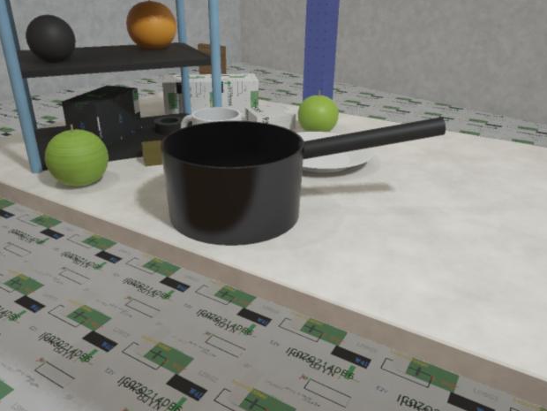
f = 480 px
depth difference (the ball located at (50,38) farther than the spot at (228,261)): 6.4 inches.
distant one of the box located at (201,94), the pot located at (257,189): The box.
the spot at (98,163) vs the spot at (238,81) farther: The spot at (238,81).
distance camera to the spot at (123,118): 32.4 inches.
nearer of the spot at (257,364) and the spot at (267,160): The spot at (267,160).
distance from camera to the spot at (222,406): 45.5 inches.
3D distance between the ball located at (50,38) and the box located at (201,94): 14.2 inches.
